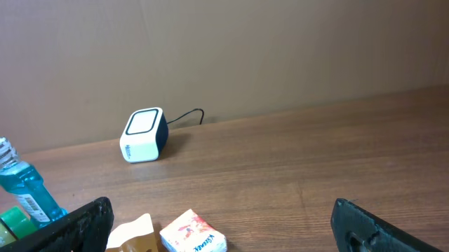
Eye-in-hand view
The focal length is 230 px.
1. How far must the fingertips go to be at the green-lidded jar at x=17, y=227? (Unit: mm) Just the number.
392
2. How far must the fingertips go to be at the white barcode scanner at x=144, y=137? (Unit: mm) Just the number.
444
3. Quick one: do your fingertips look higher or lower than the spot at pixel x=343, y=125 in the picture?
lower
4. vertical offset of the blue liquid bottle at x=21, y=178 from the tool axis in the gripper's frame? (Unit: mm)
down: 122
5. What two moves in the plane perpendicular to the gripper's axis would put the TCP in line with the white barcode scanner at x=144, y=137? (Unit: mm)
left: 176; down: 162
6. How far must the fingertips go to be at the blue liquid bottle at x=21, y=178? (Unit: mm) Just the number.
348
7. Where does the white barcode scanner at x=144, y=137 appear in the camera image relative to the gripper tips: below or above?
above
